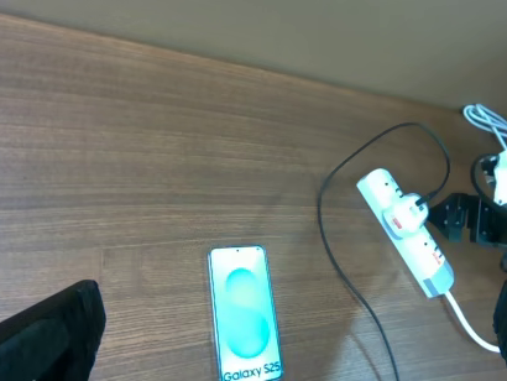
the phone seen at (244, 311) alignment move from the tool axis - left 62mm / down 272mm
